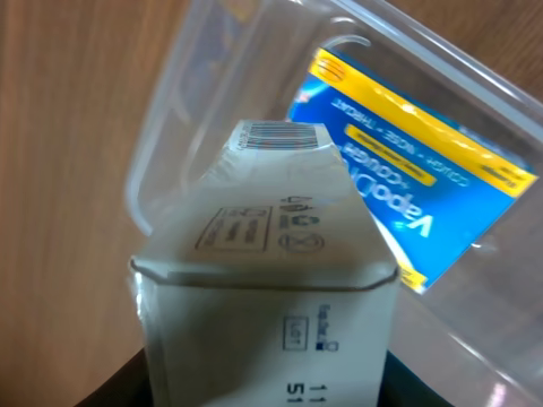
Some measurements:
Q: What is the Euclidean distance between the spot at pixel [123, 129] and the spot at pixel [270, 163]?
A: 19.4 inches
B: 6.4 inches
C: 13.4 inches
D: 9.2 inches
A: D
Q: Taking 15 inches as the threshold, is the spot at pixel [433, 74] beyond it from the camera?
A: No
B: Yes
A: A
Q: What's the camera's distance to the spot at pixel [270, 163]?
A: 2.0 inches
B: 4.2 inches
C: 8.8 inches
A: B
Q: what is distance between the spot at pixel [433, 74] and the spot at pixel [321, 103]
A: 5.3 inches
B: 2.4 inches
C: 25.1 inches
D: 11.5 inches
A: B
Q: Could you estimate how far the spot at pixel [467, 59] is from the camera?
A: 4.3 inches
B: 7.1 inches
A: B
Q: Depth ordering question: the spot at pixel [515, 322] in front of the spot at pixel [123, 129] relative to the camera?
A: No
B: Yes
A: B
Q: Which of the spot at pixel [321, 103] and the spot at pixel [145, 27] is at the greater distance from the camera?
A: the spot at pixel [145, 27]
B: the spot at pixel [321, 103]
A: A
